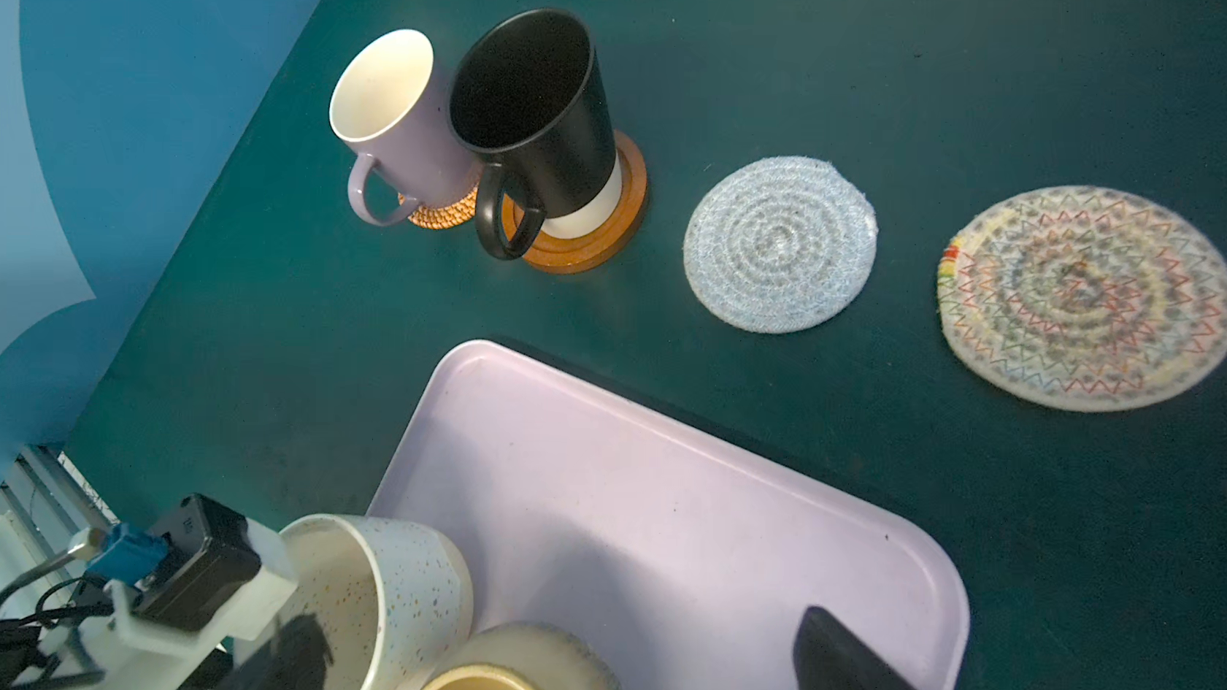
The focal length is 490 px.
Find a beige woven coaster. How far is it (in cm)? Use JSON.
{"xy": [1086, 296], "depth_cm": 23.0}
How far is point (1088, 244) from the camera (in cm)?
23.6
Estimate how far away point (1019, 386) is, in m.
0.230
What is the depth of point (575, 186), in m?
0.290
